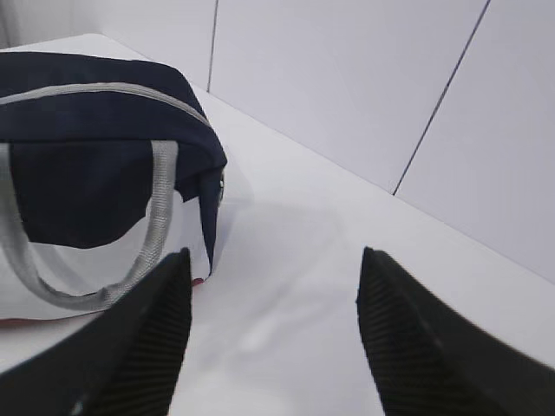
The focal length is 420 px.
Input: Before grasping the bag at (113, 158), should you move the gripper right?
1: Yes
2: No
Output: 2
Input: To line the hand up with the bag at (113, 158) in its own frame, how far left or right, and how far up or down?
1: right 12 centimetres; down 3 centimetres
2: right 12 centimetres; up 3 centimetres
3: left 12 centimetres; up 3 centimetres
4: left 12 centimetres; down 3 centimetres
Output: 4
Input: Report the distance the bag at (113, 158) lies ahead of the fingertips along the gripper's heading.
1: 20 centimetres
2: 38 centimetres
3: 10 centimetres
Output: 1
